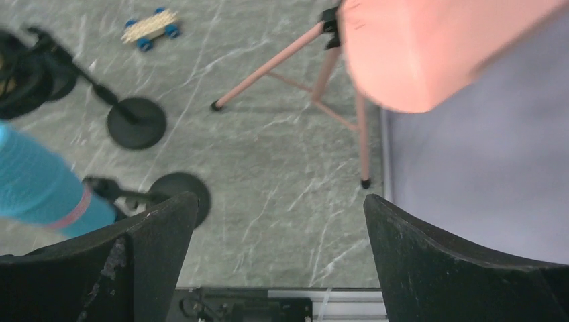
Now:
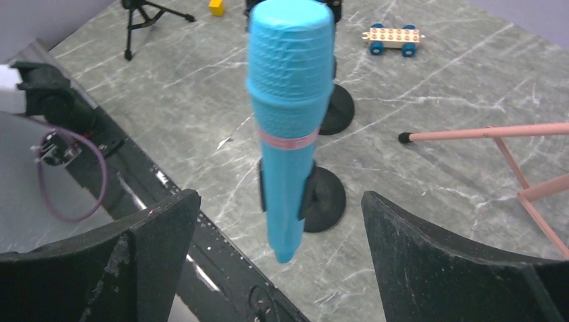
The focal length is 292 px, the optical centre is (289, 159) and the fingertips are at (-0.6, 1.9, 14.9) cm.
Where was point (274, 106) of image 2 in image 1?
[23, 212]
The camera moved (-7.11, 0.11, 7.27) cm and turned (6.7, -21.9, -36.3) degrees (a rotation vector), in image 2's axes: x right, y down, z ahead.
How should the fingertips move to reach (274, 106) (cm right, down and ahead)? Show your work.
In image 1: (23, 212)
Lens distortion: small
Corrected for the turn = (23, 212) rotated by (-6.7, 21.9, 36.3) degrees = (181, 127)
Parallax in x = 181 - 274 = -93 px
Pixels from centre = 181 - 289 = -108 px
Depth = (focal length × move right - pixels from centre × move ahead) / parallax = (292 × (-7.11) - (-108) × 7.27) / (-93) = (-2076.12 - (-785.16)) / (-93) = -1290.96 / (-93) = 13.9 cm
Right of the camera = (x - centre x) × depth / focal length = (274 - 289) × 13.9 / 292 = -0.7 cm
Down from the camera = (y - centre y) × depth / focal length = (106 - 159) × 13.9 / 292 = -2.5 cm
Offset = (right, down, depth) - fingertips = (-0.7, -2.5, 13.9) - (-0.6, 1.9, 14.9) = (-0.1, -4.4, -1.0) cm
Would closing now pinch that exact spot? no
